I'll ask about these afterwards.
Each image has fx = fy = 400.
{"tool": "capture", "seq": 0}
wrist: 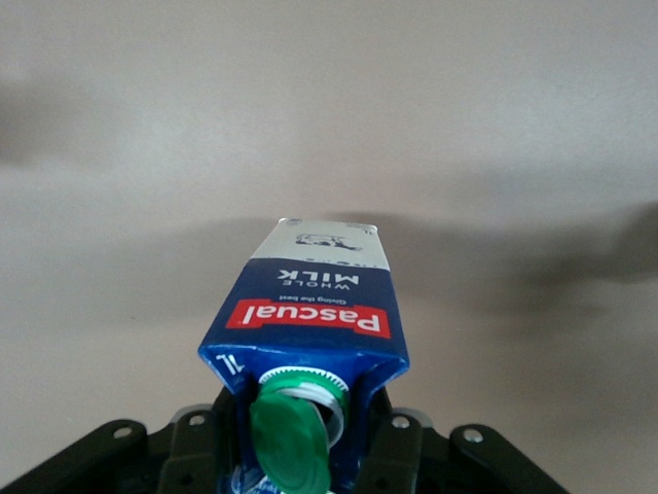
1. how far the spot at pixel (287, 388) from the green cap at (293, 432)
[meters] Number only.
0.013
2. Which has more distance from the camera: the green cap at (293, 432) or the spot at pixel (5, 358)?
spot at pixel (5, 358)
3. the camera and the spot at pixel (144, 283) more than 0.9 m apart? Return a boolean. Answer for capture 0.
False
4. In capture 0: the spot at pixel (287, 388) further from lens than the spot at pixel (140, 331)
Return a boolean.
False
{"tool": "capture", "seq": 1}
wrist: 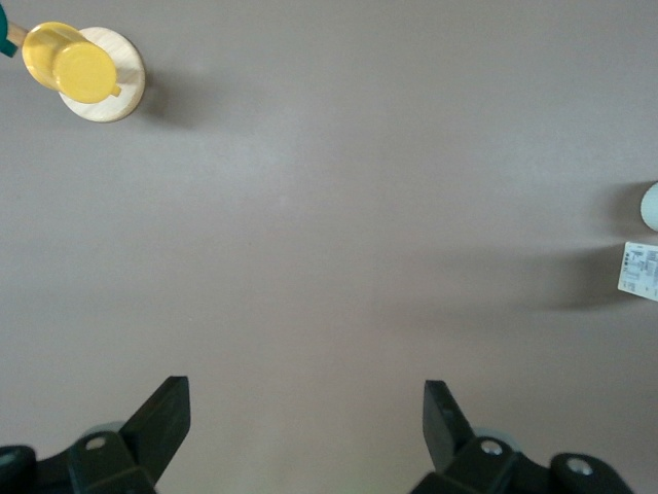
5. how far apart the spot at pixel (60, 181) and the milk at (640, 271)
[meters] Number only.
0.851
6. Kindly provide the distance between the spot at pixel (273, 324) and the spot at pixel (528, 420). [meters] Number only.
0.420
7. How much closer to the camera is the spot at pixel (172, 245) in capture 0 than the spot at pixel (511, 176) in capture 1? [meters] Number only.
0.156
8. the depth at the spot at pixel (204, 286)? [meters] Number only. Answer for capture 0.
0.421
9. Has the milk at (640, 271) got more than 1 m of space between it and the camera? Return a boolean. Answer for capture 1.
False
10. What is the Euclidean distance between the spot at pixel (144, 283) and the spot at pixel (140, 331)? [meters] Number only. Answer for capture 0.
0.056
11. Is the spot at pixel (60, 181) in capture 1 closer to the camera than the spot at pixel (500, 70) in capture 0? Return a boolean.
False
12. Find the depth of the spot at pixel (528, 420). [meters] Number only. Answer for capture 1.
0.610
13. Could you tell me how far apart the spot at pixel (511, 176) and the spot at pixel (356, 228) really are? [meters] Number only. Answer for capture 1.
0.235
